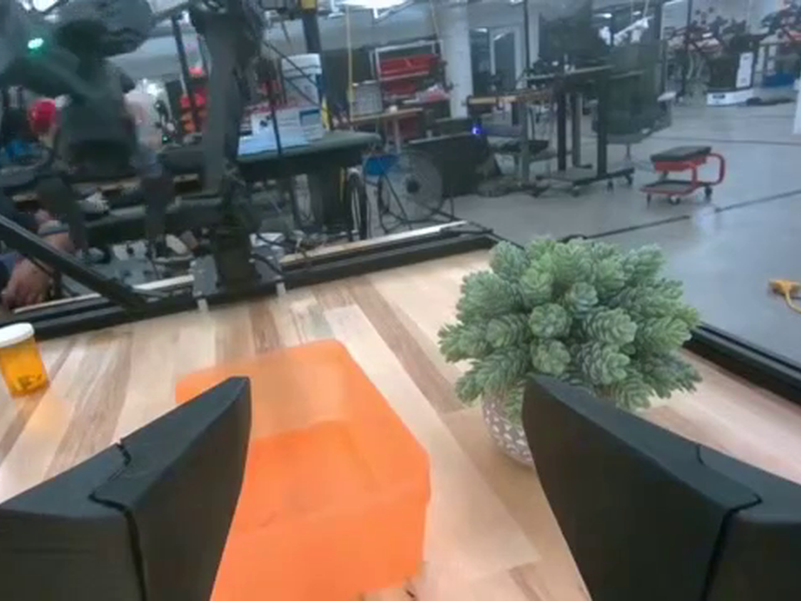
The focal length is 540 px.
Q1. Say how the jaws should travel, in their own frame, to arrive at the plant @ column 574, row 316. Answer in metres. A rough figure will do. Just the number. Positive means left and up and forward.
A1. [-0.12, -0.06, 0.19]

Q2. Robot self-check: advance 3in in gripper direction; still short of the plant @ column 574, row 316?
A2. yes

